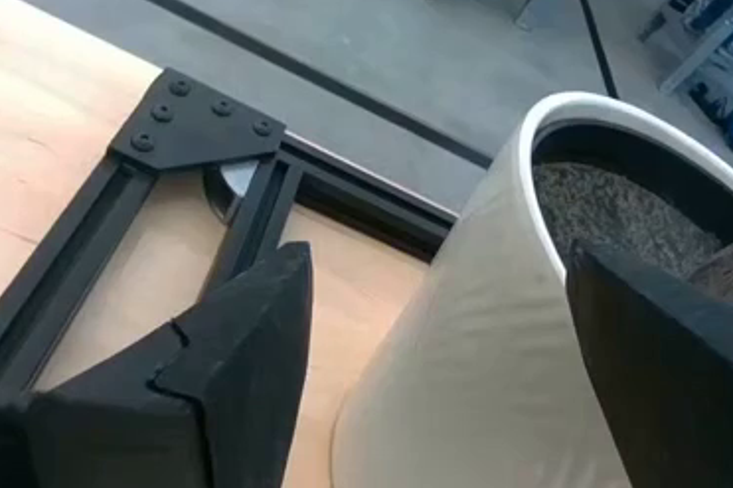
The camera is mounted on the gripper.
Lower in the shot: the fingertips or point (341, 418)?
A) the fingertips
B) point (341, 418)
B
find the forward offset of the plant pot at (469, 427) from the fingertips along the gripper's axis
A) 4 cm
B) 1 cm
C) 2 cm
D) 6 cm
C
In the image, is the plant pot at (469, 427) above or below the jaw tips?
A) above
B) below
B
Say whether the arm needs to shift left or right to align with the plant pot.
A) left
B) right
B
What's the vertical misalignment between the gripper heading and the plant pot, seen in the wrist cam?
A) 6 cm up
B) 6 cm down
B
